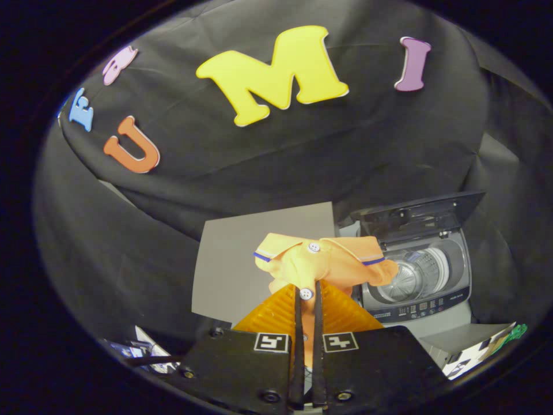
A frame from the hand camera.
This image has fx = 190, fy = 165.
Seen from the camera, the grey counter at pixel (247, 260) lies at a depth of 40.3 centimeters.
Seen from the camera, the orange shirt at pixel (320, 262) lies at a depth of 14.0 centimeters.
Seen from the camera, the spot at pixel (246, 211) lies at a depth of 105.2 centimeters.
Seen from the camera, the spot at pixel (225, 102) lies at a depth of 44.5 centimeters.
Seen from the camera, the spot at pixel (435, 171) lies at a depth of 65.8 centimeters.
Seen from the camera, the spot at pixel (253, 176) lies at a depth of 77.9 centimeters.
